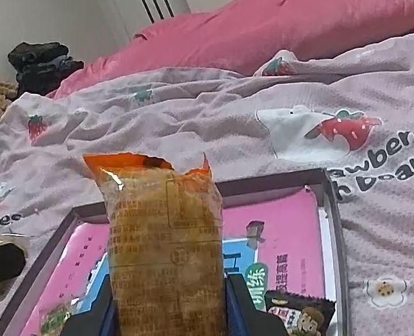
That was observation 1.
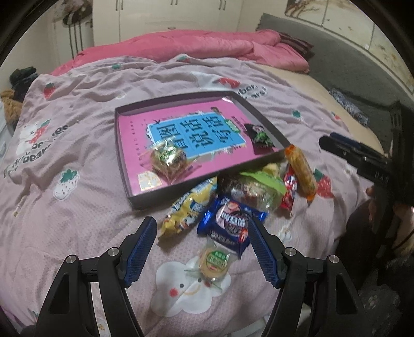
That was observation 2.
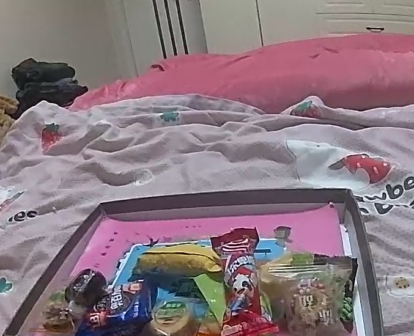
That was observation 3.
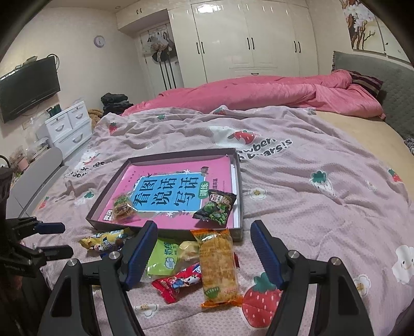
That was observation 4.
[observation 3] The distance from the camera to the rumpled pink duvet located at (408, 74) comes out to 75 cm.
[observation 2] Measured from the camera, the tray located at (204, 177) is 21 cm away.
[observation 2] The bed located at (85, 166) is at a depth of 23 cm.
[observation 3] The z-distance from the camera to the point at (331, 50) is 128 cm.
